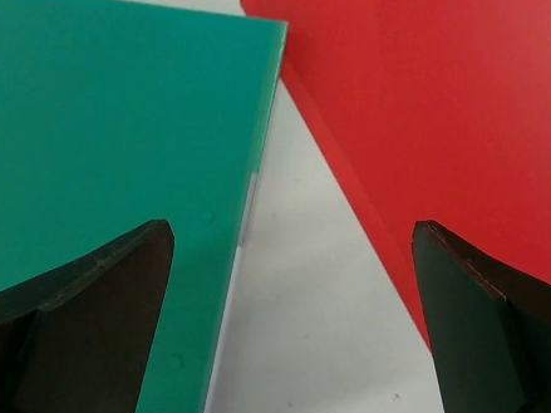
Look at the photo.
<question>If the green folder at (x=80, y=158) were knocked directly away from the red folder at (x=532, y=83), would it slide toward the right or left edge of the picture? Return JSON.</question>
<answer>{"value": "left"}</answer>
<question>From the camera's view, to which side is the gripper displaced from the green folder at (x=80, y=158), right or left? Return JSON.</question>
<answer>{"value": "right"}</answer>
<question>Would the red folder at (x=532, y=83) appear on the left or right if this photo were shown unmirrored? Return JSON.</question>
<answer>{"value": "right"}</answer>
